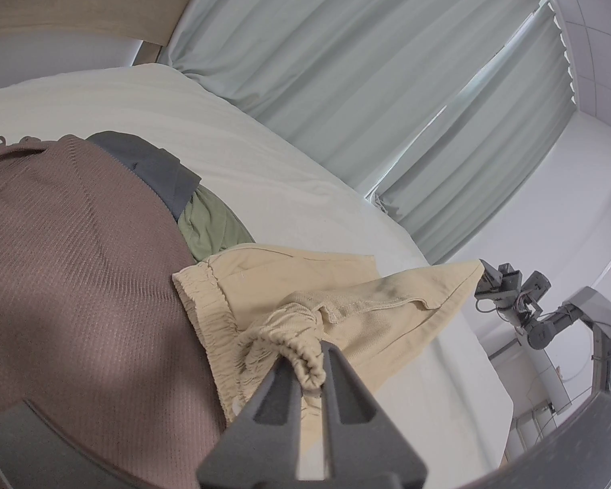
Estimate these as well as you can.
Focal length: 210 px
Input: Has the surface at (157, 357) got more than 5 cm of space between it and the camera? Yes or no?
Output: yes
Input: Quick check: how far is the surface at (381, 205) from the surface at (157, 357), in centimetres?
Output: 155.3 cm
Input: Compared with the surface at (381, 205), is the surface at (146, 395) farther from the camera? Yes or no?
Output: no
Input: How far from the camera would you say the surface at (434, 107) is, in centimetres?
Output: 98.9 cm
Input: Am I right that the surface at (473, 144) is closer to the camera than the surface at (373, 261), or not? Yes or no?
Output: no
Input: how far away is the surface at (454, 377) from the camera in this shot
Answer in centimetres.
Output: 40.2 cm
Input: Distance, the surface at (473, 144) to the surface at (434, 107), in centimetres?
Output: 47.7 cm
